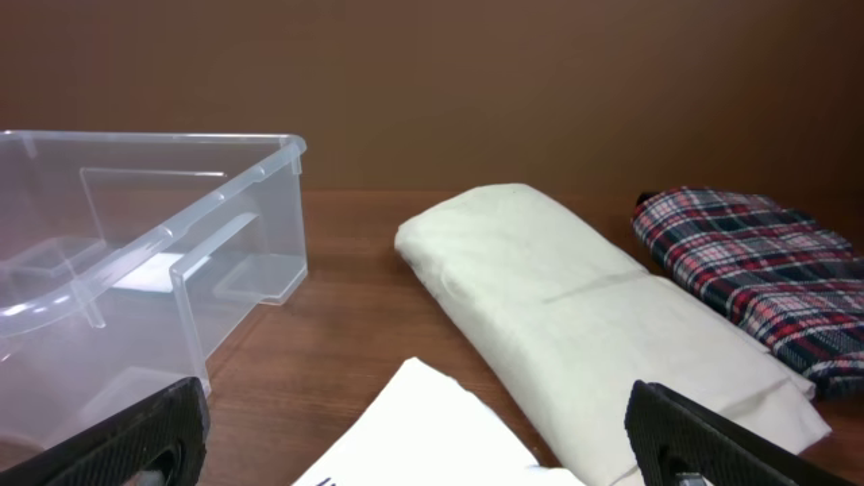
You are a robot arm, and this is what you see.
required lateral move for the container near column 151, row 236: left
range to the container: 24.5 centimeters
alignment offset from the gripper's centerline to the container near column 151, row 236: left: 15.6 centimeters, then down: 2.8 centimeters
